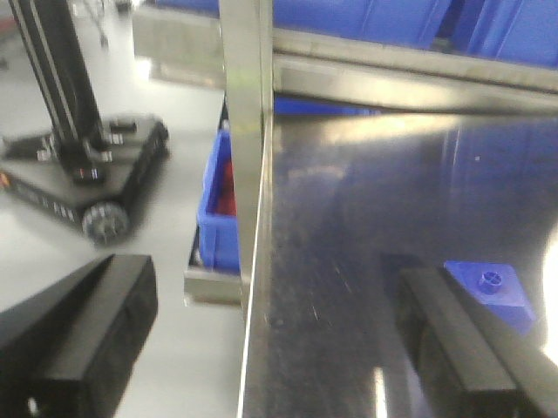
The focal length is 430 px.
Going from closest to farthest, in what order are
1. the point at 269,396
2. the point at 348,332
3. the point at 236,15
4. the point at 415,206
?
the point at 269,396 → the point at 348,332 → the point at 415,206 → the point at 236,15

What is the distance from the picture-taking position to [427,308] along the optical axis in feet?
0.311

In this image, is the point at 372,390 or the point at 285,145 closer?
the point at 372,390

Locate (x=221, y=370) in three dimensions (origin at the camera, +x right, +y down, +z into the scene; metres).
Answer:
(-0.121, 0.474, 1.138)

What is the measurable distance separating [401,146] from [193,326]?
90.9 centimetres

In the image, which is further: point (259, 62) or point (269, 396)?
point (259, 62)

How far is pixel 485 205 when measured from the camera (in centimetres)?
44.4

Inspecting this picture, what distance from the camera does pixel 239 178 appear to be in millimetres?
656

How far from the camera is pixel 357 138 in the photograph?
548 mm

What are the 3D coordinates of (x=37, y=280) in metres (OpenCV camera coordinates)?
(-0.692, 0.275, 1.319)

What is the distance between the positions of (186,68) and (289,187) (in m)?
0.256

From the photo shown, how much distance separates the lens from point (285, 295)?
13.93 inches

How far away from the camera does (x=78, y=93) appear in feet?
4.627

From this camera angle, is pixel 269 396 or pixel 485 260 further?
pixel 485 260

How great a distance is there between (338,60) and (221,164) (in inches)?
18.22

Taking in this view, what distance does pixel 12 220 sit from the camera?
151.0cm

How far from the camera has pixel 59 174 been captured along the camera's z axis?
1472 millimetres

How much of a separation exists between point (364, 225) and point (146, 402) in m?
0.912

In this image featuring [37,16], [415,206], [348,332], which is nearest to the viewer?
[348,332]

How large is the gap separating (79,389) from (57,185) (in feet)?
4.934

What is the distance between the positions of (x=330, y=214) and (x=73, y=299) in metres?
0.353

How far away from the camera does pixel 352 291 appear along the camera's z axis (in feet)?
1.172

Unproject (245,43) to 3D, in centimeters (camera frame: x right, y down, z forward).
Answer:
(-2.7, -18.1, 53.4)
